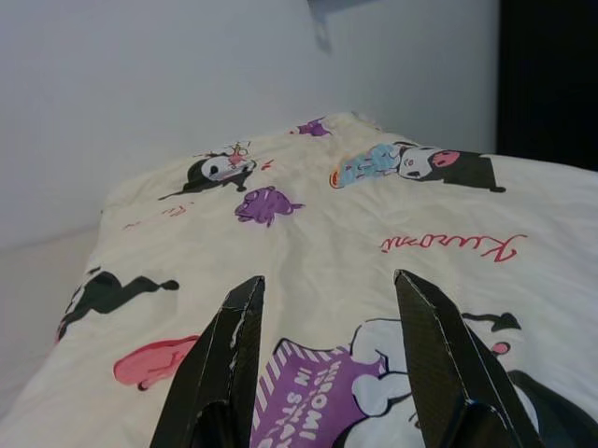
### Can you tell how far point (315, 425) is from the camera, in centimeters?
I'd estimate 22.1 centimeters.

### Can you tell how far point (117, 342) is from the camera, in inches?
It's roughly 15.0 inches from the lens.

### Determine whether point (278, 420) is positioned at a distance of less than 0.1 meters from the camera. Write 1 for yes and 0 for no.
0

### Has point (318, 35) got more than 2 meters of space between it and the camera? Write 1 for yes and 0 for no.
0

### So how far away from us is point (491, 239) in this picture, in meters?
It's roughly 0.377 meters from the lens.

